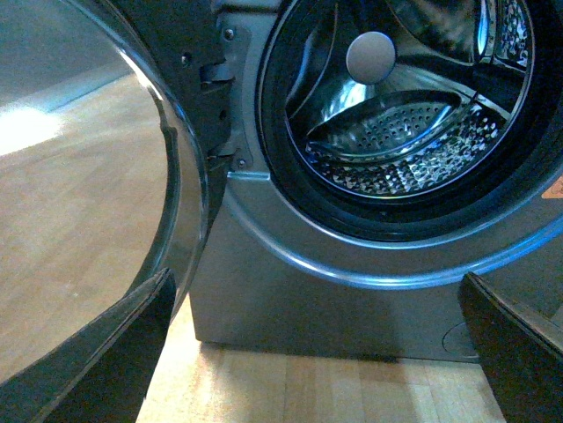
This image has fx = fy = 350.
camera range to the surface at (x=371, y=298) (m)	0.559
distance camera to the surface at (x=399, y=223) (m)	0.514
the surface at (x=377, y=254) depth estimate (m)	0.513
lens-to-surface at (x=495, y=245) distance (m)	0.490
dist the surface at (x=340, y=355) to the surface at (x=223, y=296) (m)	0.258
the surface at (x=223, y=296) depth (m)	0.580
